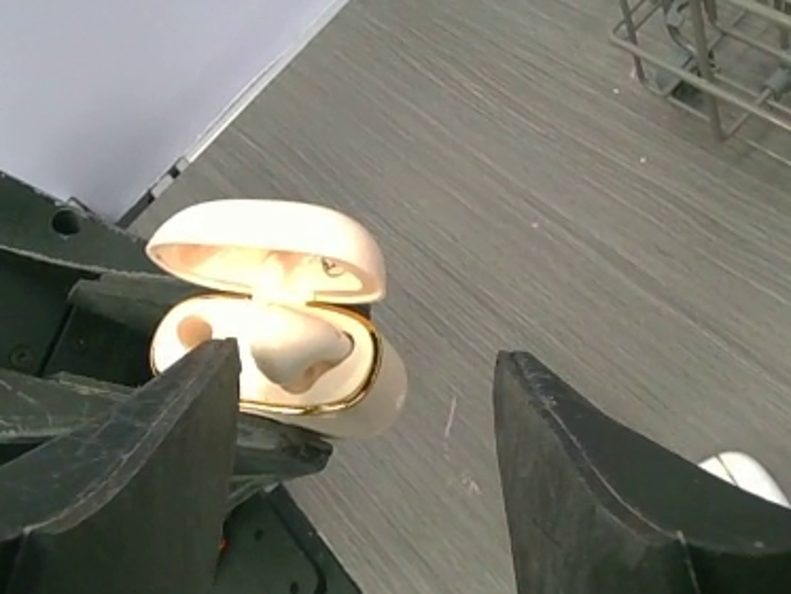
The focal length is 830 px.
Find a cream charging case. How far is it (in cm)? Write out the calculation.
Location: (270, 257)
Opposite edges: (276, 202), (276, 418)
Span in the image = 418 - 202 = 216 px
Physical span ~ 4.2 cm
Depth = focal length * physical span / span in the image = 830 * 4.2 / 216 = 16.1 cm
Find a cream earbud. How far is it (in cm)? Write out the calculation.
Location: (297, 346)
Opposite edges: (255, 325), (330, 370)
Span in the image = sqrt((330 - 255)**2 + (370 - 325)**2) = 87 px
Physical span ~ 1.7 cm
Depth = focal length * physical span / span in the image = 830 * 1.7 / 87 = 16.2 cm
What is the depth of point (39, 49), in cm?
61.4
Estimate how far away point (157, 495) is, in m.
0.096
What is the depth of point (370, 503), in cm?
46.3
